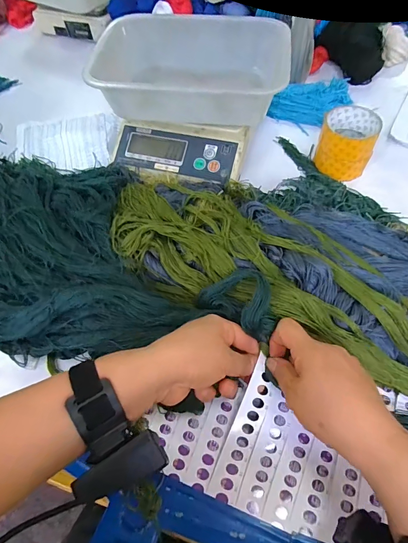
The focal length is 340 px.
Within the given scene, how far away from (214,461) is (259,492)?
1.93 inches

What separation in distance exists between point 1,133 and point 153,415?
578 millimetres

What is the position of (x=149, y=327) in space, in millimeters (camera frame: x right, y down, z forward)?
(-58, 59, 365)

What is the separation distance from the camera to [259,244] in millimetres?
401

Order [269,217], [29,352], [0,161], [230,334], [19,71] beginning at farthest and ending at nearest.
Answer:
1. [19,71]
2. [0,161]
3. [269,217]
4. [29,352]
5. [230,334]

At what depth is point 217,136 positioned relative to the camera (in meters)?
0.524

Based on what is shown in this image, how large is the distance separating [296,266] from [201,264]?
0.104m

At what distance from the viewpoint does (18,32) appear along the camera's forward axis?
32.89 inches

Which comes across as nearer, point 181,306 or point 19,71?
point 181,306

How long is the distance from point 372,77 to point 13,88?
730mm

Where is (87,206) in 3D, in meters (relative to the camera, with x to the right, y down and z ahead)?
(-0.147, -0.083, 0.436)

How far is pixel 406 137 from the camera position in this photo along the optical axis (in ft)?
1.956

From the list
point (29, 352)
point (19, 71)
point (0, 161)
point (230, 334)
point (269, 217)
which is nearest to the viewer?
point (230, 334)

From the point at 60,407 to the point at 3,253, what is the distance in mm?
238

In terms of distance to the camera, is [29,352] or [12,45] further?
[12,45]

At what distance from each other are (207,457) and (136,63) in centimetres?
58.8

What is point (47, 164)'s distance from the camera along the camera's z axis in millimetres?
575

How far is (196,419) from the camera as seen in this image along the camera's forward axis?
1.188ft

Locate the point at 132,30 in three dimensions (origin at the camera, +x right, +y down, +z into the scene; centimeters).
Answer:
(-11.3, -38.2, 54.6)

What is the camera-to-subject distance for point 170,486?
0.327 metres

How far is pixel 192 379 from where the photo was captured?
0.984ft

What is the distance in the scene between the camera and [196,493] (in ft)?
1.072

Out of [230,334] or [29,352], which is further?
[29,352]
